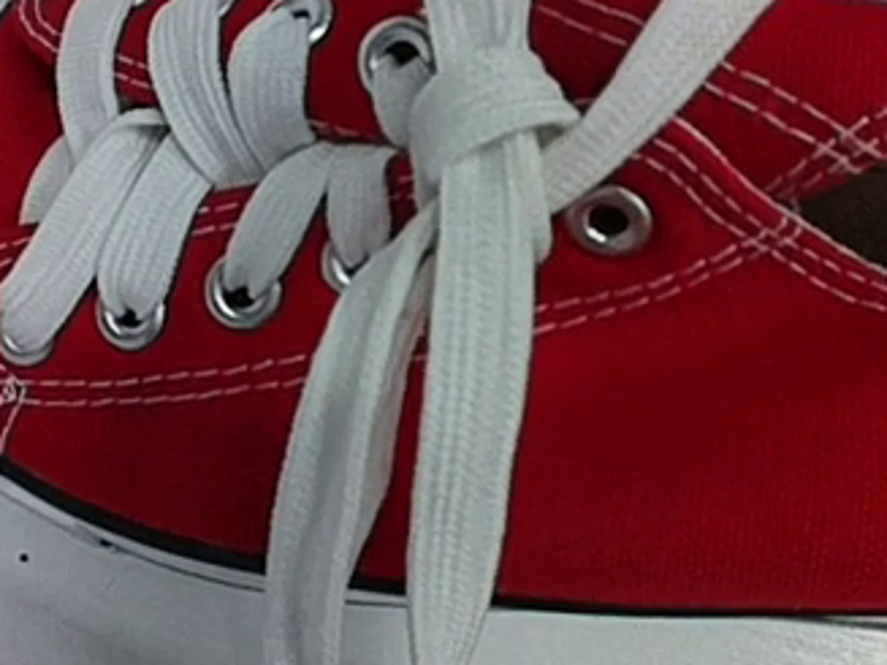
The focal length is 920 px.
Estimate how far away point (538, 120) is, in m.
0.085
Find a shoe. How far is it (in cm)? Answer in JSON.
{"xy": [779, 299], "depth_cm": 9.8}
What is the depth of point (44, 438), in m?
0.119
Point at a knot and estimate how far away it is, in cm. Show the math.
Position in the image: (484, 96)
Endpoints: (411, 139), (548, 73)
Size in the image = √((548 - 411)² + (139 - 73)²) = 152 px
Actual size ≈ 1.5 cm
Depth = focal length × actual size / size in the image = 920 × 1.5 / 152 = 9.1 cm
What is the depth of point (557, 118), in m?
0.085
